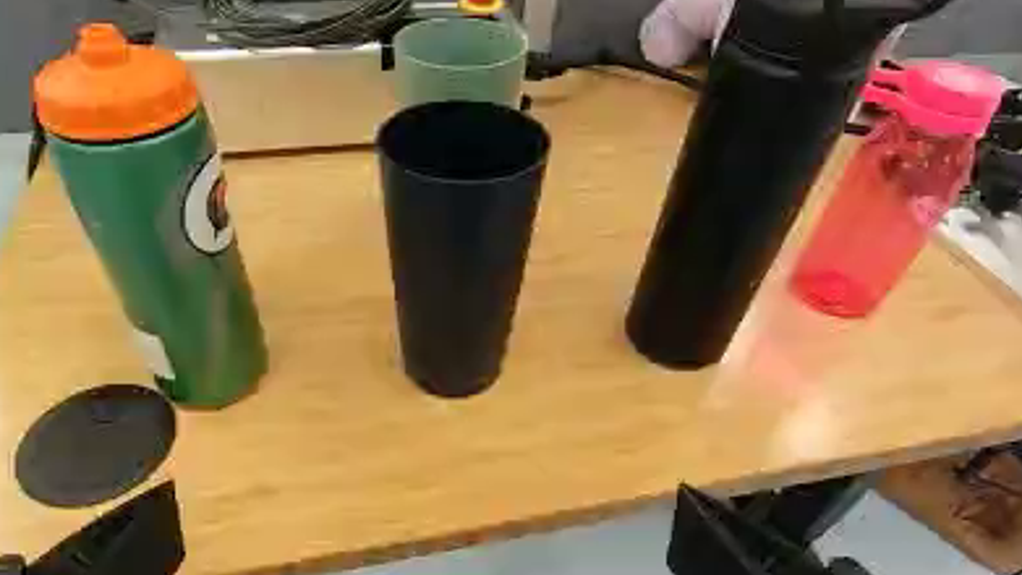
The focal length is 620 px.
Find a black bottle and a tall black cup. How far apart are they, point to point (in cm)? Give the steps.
Black bottle: pixel (746, 150), depth ≈ 32.1 cm
Tall black cup: pixel (461, 241), depth ≈ 31.7 cm
Gap in the image plane ≈ 15.5 cm
Depth gap = 32.1 − 31.7 = 0.4 cm
Total distance = √(gap in the image plane² + depth gap²) = √(15.5² + 0.4²) = 15.5 cm
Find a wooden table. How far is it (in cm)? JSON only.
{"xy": [328, 490], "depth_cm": 37.0}
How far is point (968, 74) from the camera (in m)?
0.377
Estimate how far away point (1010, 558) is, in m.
1.055
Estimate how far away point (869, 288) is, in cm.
46.0
